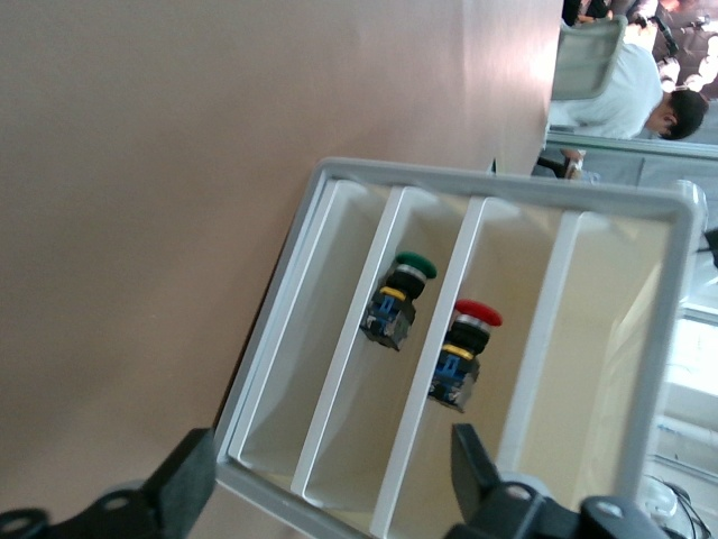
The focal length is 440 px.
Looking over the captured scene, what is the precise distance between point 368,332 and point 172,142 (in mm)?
195

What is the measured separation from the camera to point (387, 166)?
0.351 metres

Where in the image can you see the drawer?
(512,258)

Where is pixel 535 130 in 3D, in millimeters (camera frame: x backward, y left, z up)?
(-1228, -492, 407)

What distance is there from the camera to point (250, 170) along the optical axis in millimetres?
325

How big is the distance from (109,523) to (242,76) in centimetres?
27.9

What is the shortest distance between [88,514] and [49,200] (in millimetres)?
171

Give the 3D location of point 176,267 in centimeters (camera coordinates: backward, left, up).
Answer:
(-28.8, 12.3, 0.4)

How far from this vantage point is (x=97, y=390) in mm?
258

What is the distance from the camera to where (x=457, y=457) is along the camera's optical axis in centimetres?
14.1

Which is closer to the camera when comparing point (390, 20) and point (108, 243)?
point (108, 243)

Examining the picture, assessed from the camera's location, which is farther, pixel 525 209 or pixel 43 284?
pixel 525 209

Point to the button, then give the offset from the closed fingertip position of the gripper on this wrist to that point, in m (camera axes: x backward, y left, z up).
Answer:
(470, 341), offset (-0.145, -0.087, 0.014)

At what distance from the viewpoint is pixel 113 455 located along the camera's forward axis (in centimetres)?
27.8

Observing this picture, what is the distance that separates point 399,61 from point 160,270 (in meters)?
0.351

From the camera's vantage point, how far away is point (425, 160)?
1.970 feet

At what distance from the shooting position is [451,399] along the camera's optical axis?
11.66 inches

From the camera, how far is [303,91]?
0.354m
